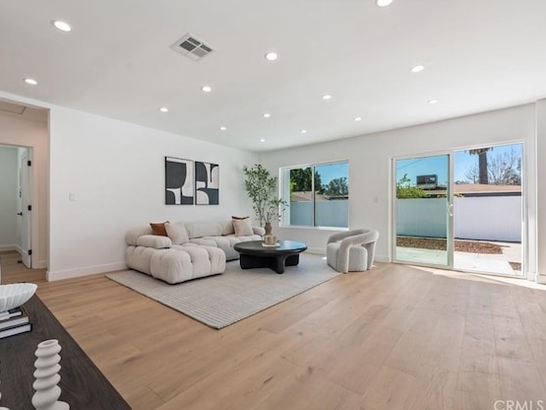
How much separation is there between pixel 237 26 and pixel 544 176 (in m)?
4.66

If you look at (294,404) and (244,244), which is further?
(244,244)

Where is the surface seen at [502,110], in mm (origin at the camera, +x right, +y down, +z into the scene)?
(3601, -1484, 4345)

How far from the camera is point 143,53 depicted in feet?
8.28

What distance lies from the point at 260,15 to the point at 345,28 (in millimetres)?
738

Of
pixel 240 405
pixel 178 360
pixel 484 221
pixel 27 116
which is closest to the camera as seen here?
pixel 240 405

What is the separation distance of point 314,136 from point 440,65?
2.94m

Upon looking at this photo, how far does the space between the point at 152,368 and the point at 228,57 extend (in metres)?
2.77

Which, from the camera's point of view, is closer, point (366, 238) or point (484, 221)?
point (366, 238)

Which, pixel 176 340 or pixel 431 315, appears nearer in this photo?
pixel 176 340

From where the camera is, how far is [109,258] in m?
4.31

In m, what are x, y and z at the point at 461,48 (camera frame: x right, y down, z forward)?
(1.81, -1.51, 2.64)

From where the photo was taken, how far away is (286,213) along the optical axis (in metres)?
7.21

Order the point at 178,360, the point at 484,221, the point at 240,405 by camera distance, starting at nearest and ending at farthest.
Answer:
1. the point at 240,405
2. the point at 178,360
3. the point at 484,221

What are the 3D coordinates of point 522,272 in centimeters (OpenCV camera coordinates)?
(383, 104, 426)

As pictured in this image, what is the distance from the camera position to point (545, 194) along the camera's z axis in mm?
3964

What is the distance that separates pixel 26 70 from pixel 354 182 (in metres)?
5.51

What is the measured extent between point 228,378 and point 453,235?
462 cm

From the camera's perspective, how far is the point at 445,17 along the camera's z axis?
2195mm

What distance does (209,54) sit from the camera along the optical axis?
2.57 metres

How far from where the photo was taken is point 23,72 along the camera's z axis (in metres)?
2.78

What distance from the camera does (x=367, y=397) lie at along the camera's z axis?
1546mm

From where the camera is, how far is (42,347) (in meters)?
0.77
